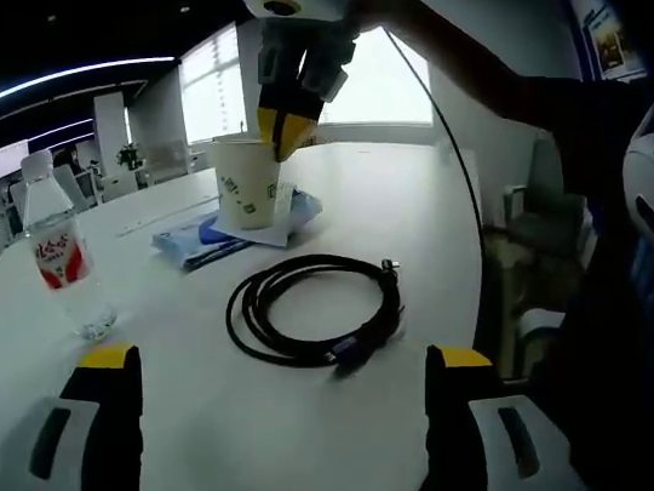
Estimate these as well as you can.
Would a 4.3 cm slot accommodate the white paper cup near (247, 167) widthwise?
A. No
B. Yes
A
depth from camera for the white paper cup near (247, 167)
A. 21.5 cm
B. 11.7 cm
A
